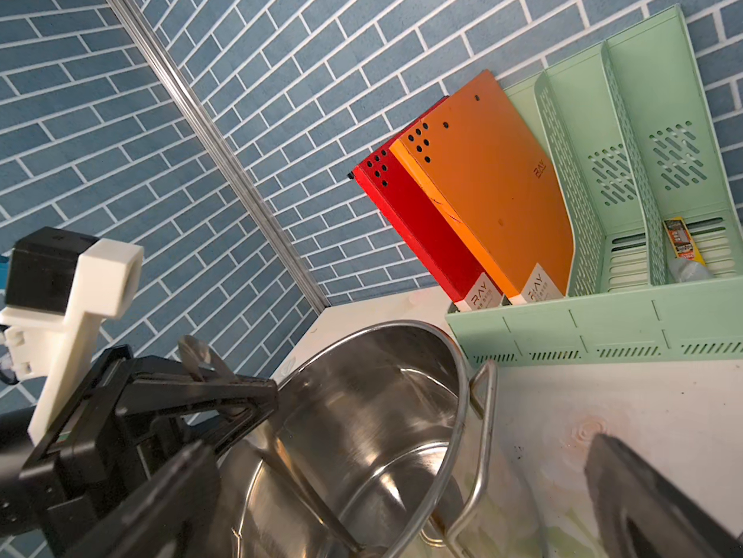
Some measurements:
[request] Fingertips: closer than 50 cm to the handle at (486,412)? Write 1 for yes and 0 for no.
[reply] 1
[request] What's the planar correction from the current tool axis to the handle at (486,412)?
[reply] right by 6.1 cm, down by 13.1 cm
